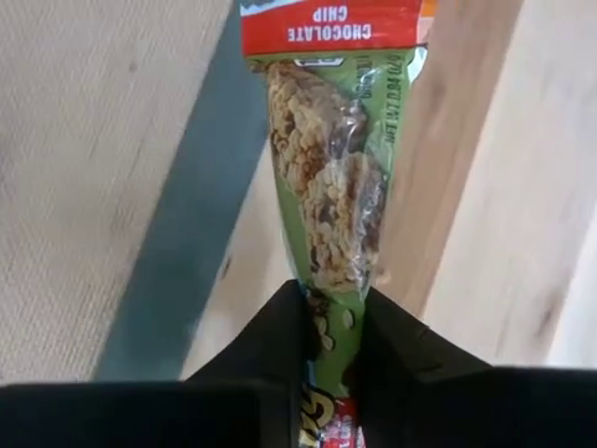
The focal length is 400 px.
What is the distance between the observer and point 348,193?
3.18 inches

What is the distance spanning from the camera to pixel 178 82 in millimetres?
131

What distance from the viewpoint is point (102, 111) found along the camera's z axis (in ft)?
0.427

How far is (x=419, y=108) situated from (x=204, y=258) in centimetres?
8.6

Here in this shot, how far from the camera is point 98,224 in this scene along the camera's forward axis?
12.9 centimetres

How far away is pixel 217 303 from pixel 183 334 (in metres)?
0.015

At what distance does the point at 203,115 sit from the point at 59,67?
0.166 ft

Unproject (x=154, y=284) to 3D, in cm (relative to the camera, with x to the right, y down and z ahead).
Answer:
(-4.7, 2.0, 12.9)

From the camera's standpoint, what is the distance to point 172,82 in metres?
0.131

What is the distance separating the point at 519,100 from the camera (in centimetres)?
13.7

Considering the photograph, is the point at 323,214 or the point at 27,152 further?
the point at 27,152

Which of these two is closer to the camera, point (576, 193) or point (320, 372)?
point (320, 372)

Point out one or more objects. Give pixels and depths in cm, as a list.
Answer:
- granola bar (332, 187): 8.1 cm

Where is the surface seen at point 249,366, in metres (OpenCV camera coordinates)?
(-0.007, 0.021, 0.061)

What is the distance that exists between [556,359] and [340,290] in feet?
0.323

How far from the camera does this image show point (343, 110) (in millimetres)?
81

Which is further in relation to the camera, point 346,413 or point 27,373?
point 27,373

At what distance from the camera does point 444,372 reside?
59 millimetres
